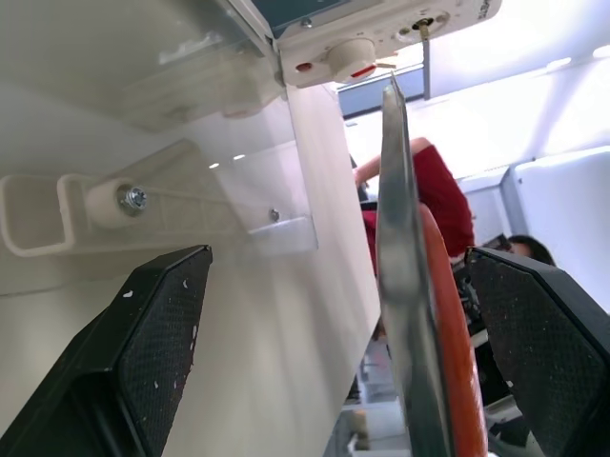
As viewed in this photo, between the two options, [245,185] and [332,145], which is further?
[332,145]

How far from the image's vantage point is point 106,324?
6.3 cm

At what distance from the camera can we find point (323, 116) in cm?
53.6

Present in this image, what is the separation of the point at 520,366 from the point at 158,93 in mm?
178

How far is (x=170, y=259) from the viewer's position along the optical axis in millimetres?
84

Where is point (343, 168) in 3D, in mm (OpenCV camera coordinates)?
(61, -100, 604)

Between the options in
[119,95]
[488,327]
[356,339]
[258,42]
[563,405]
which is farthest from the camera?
[356,339]

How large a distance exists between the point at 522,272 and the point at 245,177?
200 millimetres

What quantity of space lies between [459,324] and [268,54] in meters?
0.232

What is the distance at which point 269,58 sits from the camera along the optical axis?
0.263 meters

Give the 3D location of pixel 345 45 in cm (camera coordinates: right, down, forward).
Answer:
(2.9, -13.6, 27.1)

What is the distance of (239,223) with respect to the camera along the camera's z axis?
0.759ft

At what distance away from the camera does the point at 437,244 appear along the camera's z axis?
102mm

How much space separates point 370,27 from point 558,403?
0.261 metres

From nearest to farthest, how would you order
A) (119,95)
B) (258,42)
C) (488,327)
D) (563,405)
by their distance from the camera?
(563,405)
(488,327)
(119,95)
(258,42)

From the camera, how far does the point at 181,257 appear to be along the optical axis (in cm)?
8.6

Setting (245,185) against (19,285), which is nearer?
(19,285)

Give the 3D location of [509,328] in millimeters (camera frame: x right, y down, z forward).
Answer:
(46, 22, 83)

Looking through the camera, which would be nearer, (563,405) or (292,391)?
(563,405)

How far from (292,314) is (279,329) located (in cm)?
2.8

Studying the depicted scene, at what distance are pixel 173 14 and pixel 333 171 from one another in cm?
34.9

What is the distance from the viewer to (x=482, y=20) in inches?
10.89

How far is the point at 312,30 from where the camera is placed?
0.261m
